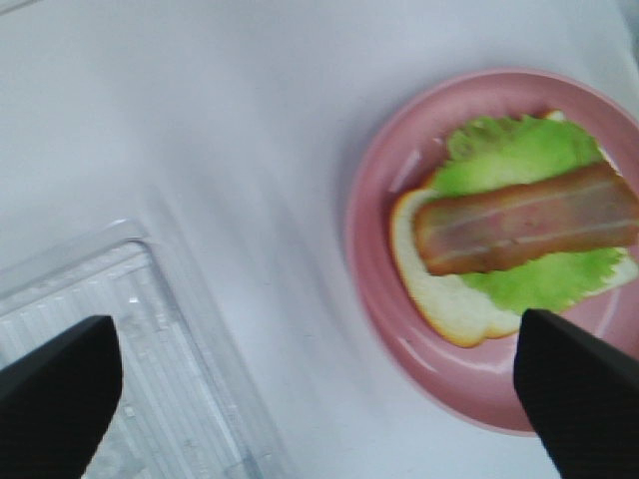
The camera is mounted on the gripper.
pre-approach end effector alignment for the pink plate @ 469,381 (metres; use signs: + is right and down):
(0.096, 0.130)
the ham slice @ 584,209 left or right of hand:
right
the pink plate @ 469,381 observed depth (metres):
0.305
